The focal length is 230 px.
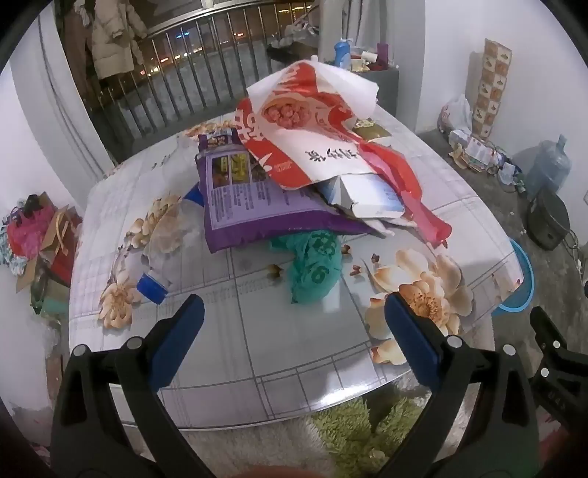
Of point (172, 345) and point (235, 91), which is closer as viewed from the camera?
point (172, 345)

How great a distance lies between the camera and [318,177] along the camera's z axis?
0.179m

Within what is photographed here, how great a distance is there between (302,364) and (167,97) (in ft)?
8.241

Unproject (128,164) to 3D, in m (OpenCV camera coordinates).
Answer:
(-0.421, -0.174, 0.432)

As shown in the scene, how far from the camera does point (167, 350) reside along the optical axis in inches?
2.60

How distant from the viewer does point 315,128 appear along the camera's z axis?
25.5cm

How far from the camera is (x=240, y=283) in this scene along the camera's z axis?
8.31 inches

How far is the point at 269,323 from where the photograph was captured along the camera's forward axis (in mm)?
183

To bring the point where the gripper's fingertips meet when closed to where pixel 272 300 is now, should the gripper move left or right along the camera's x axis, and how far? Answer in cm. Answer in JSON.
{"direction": "left", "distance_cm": 2.1}

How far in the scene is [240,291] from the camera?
0.206m

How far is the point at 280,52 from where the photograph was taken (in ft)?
4.471

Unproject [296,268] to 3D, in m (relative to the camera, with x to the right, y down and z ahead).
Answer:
(0.000, 0.030, 0.197)

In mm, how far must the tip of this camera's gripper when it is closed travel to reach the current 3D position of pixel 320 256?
48

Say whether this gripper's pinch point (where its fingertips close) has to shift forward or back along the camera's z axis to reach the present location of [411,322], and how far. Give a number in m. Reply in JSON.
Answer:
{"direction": "back", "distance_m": 0.052}

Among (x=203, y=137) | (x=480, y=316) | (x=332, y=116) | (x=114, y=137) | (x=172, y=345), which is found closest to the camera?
(x=172, y=345)

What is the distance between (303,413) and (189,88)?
251.5 cm

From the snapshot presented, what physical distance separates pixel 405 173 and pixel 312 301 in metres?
0.152

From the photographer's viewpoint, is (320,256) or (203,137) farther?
(203,137)

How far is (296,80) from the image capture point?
166 mm

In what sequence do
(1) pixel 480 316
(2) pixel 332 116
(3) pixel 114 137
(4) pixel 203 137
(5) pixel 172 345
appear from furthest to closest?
(3) pixel 114 137 → (2) pixel 332 116 → (4) pixel 203 137 → (1) pixel 480 316 → (5) pixel 172 345

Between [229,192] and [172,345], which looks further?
[229,192]

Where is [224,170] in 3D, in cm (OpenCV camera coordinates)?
(-6.4, -5.8, 19.2)

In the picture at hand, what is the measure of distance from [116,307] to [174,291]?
0.097 metres

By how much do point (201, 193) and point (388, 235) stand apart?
0.190 m

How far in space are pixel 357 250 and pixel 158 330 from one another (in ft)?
0.616

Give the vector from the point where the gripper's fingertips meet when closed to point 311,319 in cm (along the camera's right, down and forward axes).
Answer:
(1.4, 3.7, 5.0)

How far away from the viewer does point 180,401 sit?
0.455ft
